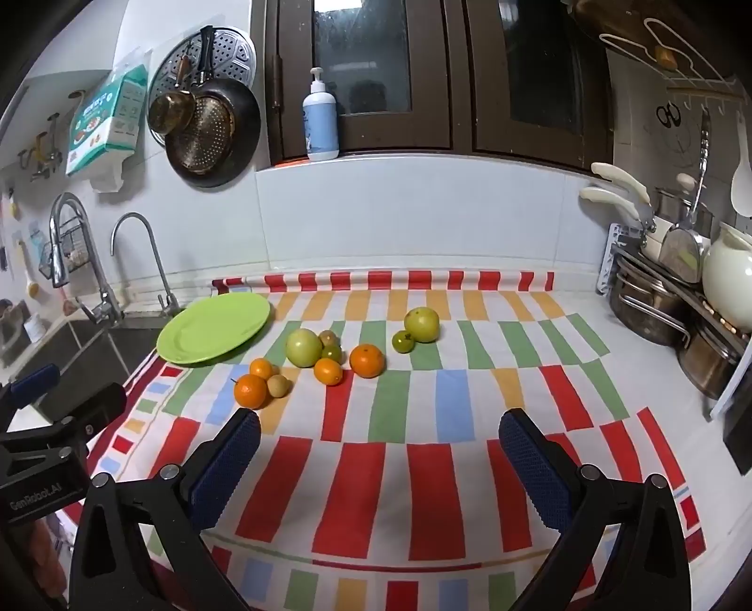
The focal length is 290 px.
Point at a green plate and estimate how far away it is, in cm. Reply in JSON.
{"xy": [215, 325], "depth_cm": 45.9}
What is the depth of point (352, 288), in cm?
55.2
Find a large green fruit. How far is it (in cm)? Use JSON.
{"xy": [421, 321], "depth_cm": 38.1}
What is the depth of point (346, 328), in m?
0.442
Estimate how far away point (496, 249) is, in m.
0.517
